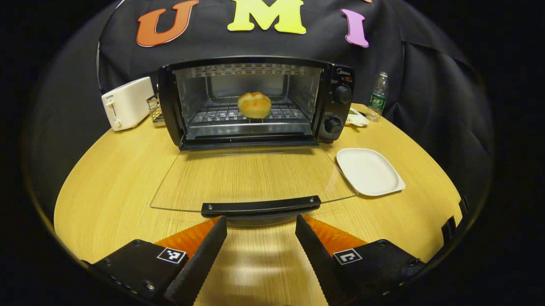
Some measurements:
Would a ruler show the bread roll at <254, 102> as wider than 4 inches? Format: JSON
=> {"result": false}
Range to the bread roll at <254, 102>? (Unit: inches) Format: JSON
=> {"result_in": 10.3}
Is it the white plate at <371, 174> or the dark handle at <294, 206> that's closer to the camera? Format: JSON
=> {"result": "dark handle"}
